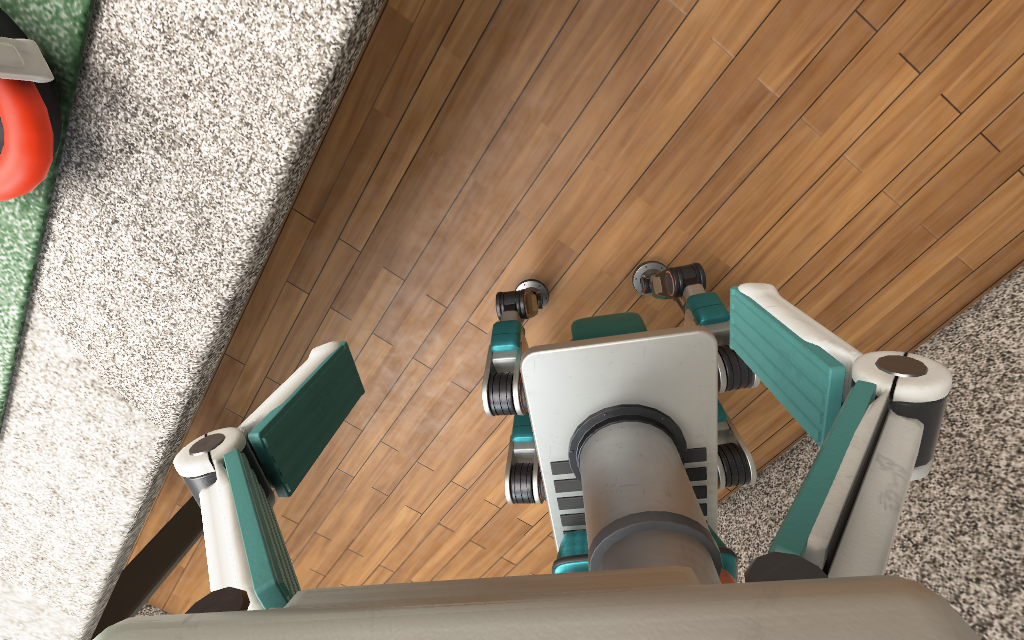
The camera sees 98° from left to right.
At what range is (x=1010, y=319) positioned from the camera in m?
1.083

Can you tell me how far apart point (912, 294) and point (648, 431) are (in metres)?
1.006

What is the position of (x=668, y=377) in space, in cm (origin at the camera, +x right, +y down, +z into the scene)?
(24.4, 9.0, 69.6)

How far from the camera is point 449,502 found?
159.4 centimetres

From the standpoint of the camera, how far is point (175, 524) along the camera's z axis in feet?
4.194

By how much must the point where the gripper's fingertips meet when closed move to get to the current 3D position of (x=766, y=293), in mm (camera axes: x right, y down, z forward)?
(75, -17, -27)

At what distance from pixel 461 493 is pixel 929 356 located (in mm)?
1446

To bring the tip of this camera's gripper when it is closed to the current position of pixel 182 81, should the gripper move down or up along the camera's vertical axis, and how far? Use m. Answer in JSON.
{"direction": "up", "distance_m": 0.202}

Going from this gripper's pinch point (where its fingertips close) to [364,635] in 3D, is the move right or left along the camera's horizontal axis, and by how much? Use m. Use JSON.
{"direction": "left", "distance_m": 0.024}

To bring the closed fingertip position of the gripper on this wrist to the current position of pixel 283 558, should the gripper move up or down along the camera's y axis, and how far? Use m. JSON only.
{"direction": "down", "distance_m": 0.045}

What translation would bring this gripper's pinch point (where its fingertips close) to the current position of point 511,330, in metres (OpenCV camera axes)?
(-0.009, 0.012, 0.705)

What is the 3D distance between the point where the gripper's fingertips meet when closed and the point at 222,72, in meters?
0.367

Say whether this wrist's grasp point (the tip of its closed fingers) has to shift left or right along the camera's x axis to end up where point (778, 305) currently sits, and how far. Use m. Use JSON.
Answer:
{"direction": "right", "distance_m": 0.073}

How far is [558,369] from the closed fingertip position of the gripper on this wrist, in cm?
54.0

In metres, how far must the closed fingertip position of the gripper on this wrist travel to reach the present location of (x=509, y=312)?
0.761

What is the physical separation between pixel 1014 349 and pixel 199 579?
2810 millimetres

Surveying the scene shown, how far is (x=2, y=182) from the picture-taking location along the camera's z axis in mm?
338

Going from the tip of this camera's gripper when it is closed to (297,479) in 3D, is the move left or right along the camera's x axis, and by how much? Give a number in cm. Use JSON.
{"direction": "left", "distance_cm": 7.4}

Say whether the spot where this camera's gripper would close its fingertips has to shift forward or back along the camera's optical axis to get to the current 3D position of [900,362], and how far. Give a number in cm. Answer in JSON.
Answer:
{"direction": "back", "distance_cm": 7.2}

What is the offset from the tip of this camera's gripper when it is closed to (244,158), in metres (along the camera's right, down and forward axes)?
(-0.238, -0.147, 0.211)
